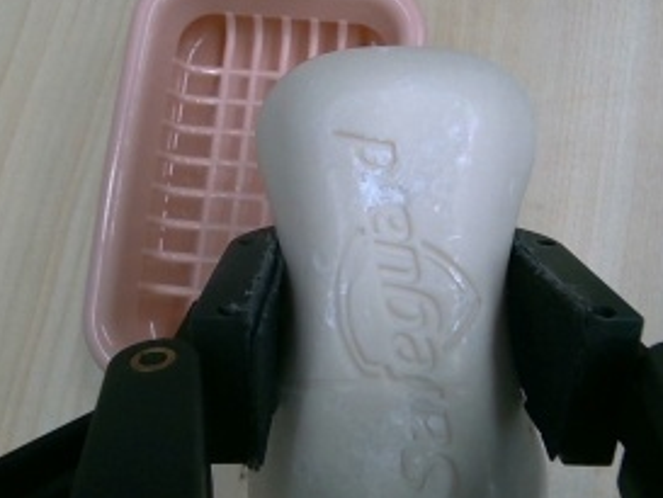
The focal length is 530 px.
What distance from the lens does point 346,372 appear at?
0.071m

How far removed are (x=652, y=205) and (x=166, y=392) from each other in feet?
0.541

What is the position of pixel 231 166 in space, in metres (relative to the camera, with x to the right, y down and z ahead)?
(-0.030, -0.025, 0.159)

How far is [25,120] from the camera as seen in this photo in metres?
0.179

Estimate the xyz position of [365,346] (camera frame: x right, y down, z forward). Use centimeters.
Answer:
(0.5, 1.3, 7.1)

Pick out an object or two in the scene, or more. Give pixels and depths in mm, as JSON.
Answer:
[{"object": "pink dish", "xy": [183, 188], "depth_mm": 158}]

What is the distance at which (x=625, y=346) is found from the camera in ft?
0.217

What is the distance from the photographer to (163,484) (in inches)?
1.95

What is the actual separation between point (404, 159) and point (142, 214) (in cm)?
9.9

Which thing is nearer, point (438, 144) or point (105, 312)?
point (438, 144)

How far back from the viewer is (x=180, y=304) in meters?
0.156

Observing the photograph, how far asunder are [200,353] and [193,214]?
0.094m

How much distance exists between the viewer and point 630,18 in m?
0.175

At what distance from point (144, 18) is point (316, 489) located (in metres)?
0.134

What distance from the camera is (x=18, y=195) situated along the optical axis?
0.578ft

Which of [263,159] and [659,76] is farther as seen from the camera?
[659,76]

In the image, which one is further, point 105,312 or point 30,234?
point 30,234

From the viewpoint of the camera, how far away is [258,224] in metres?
0.157
